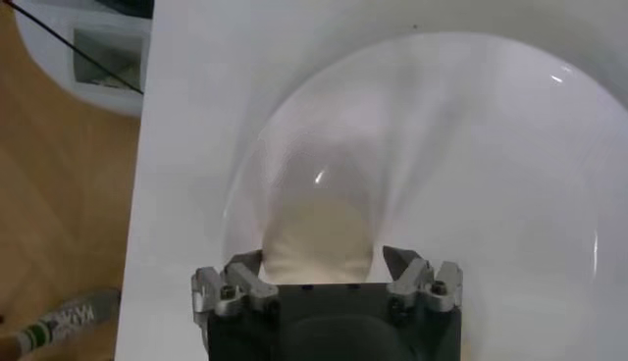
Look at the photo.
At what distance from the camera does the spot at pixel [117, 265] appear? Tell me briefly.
Somewhere near 41.5 inches.
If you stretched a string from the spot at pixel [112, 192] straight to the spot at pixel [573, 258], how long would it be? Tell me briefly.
~45.9 inches
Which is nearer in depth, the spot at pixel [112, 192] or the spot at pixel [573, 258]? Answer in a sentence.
The spot at pixel [573, 258] is closer to the camera.
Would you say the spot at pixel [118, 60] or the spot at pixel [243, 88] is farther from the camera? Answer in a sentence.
That would be the spot at pixel [118, 60].
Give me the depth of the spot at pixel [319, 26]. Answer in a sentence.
The depth is 9.7 inches.
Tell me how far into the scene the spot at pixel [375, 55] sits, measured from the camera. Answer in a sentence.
It's about 8.8 inches away.
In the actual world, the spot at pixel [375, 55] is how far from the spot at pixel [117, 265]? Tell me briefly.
Looks like 44.9 inches.
